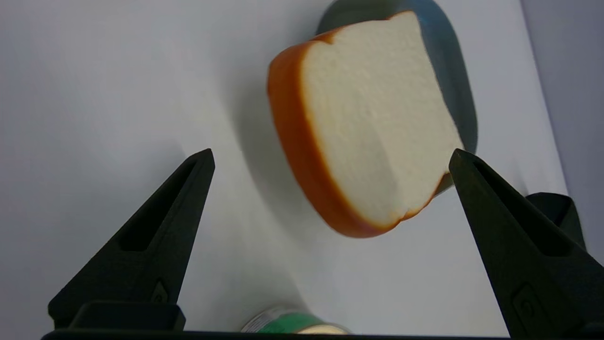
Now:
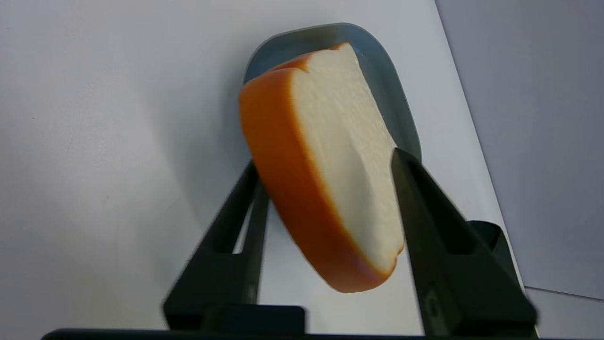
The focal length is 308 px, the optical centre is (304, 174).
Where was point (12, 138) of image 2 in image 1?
[186, 77]
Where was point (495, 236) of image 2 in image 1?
[564, 208]
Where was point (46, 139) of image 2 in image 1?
[206, 80]
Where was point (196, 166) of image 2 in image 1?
hidden
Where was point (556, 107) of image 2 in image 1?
out of view
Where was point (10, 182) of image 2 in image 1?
[185, 111]
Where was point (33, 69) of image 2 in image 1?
[199, 25]
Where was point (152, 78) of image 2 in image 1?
[276, 38]
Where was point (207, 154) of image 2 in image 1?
hidden
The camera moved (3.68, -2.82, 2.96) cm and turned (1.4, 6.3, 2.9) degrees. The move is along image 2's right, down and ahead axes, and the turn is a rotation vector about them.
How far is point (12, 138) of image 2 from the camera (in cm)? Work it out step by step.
In image 1: (186, 77)
Lens distortion: small
Corrected for the turn = (186, 77) rotated by (-1.4, -6.3, -2.9) degrees = (141, 88)
Shift in x = 141 - 12 = 129 px
Pixels from centre = 141 - 304 = -163 px
Depth = (focal length * move right - pixels from centre * move ahead) / shift = (308 * 3.68 - (-163) * 2.96) / 129 = (1133.44 - (-482.48)) / 129 = 1615.92 / 129 = 12.5 cm
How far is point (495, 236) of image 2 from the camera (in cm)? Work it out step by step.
In image 1: (564, 208)
Lens distortion: small
Corrected for the turn = (564, 208) rotated by (-1.4, -6.3, -2.9) degrees = (513, 201)
Shift in y = 201 - 236 = -35 px
Pixels from centre = 201 - 174 = 27 px
Depth = (focal length * move down - pixels from centre * move ahead) / shift = (308 * (-2.82) - 27 * 2.96) / (-35) = (-868.56 - 79.92) / (-35) = -948.48 / (-35) = 27.1 cm
